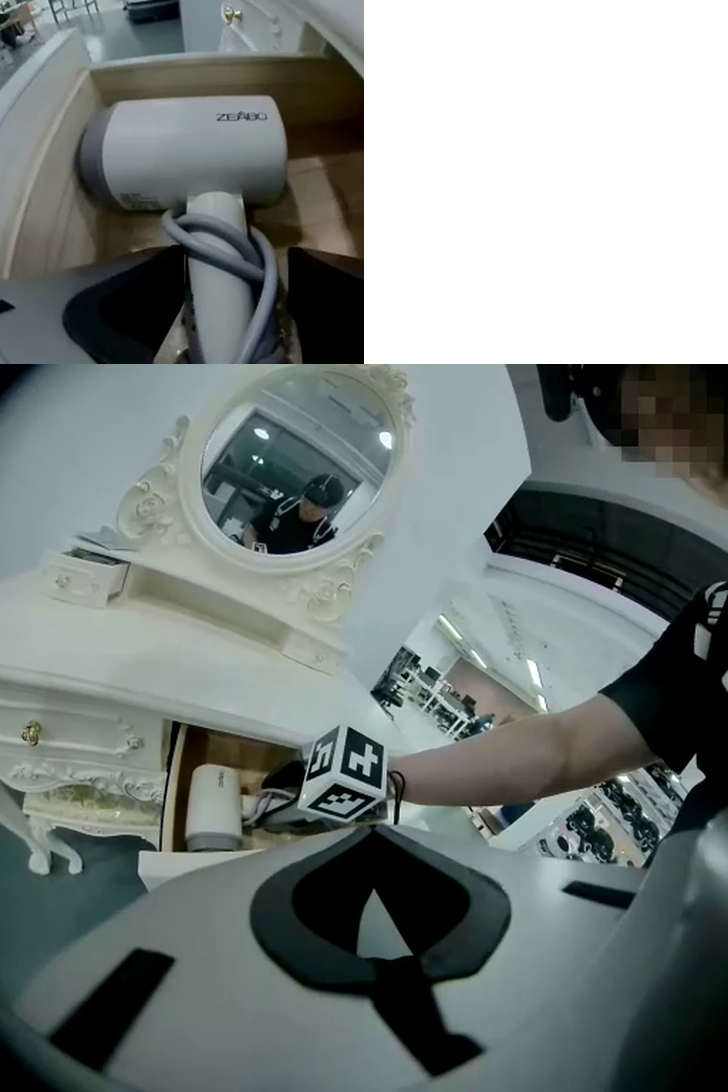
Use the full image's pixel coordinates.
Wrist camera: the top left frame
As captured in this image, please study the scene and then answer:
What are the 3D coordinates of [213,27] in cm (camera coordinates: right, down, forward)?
(13.6, -87.0, 98.3)

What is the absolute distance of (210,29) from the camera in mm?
994

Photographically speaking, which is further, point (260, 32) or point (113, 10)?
point (113, 10)

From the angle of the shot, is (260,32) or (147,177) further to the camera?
(260,32)

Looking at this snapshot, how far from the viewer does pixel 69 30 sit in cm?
13.3

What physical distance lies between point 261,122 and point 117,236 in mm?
127

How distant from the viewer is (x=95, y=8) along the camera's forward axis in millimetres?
2672

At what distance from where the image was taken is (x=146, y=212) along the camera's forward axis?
0.526 feet

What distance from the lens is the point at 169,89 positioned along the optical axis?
0.485 ft

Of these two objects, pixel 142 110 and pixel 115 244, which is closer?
pixel 142 110

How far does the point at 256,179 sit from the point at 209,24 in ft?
4.035

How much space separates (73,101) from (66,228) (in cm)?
7.6

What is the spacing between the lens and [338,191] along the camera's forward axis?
14.4 centimetres

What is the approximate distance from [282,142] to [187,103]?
0.200 feet

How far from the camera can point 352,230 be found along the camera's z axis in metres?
0.127

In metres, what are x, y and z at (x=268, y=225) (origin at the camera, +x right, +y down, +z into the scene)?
(0.064, 0.035, 0.149)

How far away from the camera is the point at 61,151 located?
11.7 cm
